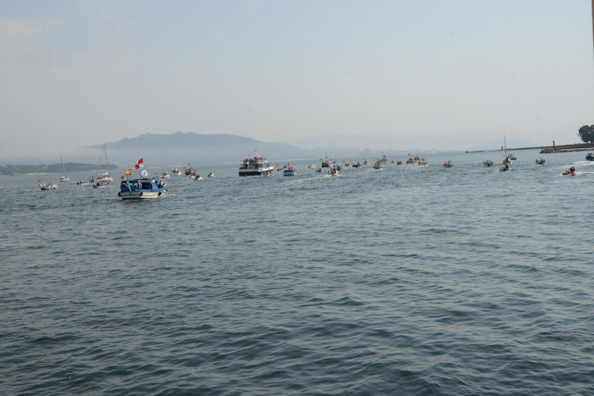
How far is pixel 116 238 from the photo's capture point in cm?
4250

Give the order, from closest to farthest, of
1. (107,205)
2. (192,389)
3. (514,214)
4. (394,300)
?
(192,389)
(394,300)
(514,214)
(107,205)

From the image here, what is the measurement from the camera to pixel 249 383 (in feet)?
45.1

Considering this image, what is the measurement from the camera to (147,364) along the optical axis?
15336mm

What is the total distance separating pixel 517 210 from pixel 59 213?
60.6m

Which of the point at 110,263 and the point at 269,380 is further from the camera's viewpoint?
the point at 110,263

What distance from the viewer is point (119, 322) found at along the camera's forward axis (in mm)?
19469

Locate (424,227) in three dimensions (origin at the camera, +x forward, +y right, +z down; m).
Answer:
(39.66, 10.83, 2.47)

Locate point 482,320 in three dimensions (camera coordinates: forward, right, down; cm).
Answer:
(1759, 698, 461)

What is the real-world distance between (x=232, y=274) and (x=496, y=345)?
591 inches

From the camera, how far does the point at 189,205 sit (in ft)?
231

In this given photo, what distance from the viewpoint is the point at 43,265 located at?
31.9 meters

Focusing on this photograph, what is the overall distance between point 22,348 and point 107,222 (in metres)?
39.2

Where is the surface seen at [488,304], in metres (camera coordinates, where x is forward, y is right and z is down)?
(19.36, 7.93, 4.39)

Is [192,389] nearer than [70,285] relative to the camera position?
Yes

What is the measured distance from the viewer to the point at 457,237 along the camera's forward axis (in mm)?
34281

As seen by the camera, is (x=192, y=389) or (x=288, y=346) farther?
(x=288, y=346)

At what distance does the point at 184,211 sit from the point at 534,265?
1853 inches

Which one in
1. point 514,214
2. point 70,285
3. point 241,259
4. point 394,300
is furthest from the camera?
point 514,214

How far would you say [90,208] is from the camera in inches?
2955

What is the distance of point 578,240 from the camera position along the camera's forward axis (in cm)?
3027

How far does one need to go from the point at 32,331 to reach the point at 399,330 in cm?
1462

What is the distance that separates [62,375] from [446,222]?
1341 inches
